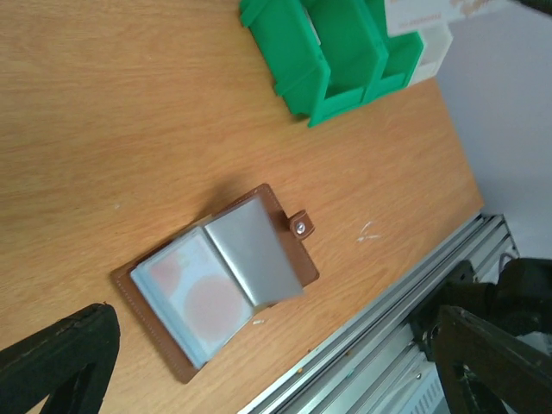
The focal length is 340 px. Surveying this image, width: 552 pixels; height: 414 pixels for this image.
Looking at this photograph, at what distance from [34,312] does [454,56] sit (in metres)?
0.765

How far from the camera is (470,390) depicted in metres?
0.080

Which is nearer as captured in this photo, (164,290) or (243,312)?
(164,290)

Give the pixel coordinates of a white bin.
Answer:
(427, 39)

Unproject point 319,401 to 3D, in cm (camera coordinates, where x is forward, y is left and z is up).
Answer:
(33.8, -4.7, -19.9)

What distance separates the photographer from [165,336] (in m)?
0.262

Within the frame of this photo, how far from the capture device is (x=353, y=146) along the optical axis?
1.523 feet

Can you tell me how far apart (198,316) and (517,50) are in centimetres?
68.5

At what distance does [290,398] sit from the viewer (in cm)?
32.3

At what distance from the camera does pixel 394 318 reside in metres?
0.430

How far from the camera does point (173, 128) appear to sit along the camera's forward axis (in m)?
0.315

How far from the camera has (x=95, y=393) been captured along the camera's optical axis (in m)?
0.083

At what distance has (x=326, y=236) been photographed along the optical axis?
0.395 meters

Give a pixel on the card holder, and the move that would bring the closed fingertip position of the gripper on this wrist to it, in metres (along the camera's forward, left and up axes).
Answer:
(164,344), offset (0.166, 0.085, -0.075)

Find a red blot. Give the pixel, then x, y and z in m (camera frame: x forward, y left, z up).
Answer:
(197, 289), at (0.279, 0.063, -0.070)

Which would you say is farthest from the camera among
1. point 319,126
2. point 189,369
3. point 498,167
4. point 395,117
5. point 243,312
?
point 498,167

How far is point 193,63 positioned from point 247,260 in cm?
20.8

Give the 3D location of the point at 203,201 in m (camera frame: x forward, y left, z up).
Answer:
(0.316, 0.065, 0.003)

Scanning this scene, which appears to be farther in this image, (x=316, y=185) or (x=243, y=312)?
(x=316, y=185)

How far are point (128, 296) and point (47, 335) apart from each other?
19.6 cm
